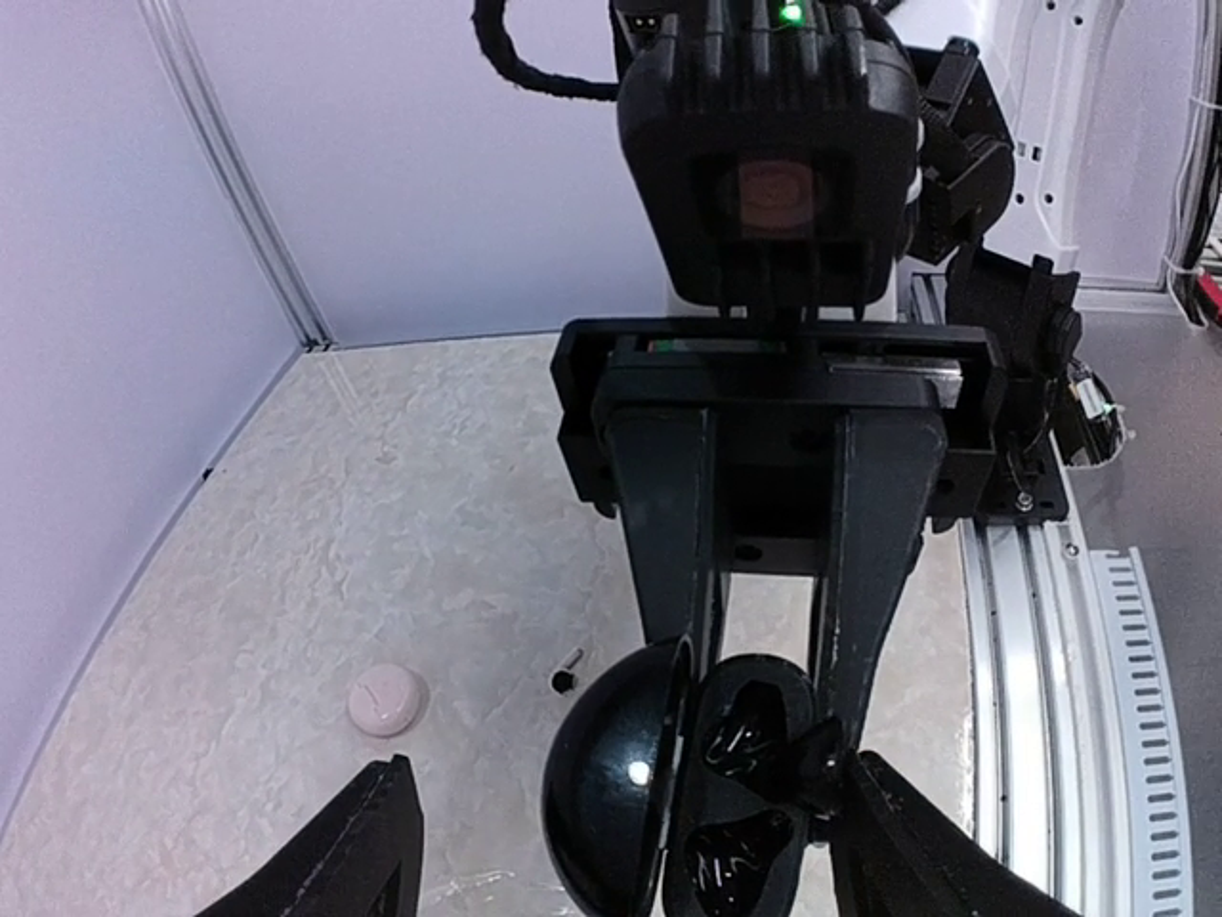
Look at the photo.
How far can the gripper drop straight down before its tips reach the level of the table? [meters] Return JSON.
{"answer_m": 0.254}

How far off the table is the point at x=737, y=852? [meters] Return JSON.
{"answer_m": 0.248}

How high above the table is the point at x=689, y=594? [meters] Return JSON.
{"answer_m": 0.257}

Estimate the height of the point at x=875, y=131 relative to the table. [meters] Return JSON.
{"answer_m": 0.329}

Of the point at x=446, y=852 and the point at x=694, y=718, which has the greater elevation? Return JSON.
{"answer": "point at x=694, y=718"}

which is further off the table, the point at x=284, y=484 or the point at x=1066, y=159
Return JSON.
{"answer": "point at x=1066, y=159"}

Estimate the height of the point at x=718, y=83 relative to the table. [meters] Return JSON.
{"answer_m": 0.335}

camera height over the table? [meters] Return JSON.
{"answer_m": 0.354}

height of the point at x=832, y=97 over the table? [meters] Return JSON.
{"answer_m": 0.333}

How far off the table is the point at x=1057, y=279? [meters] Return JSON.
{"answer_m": 0.148}

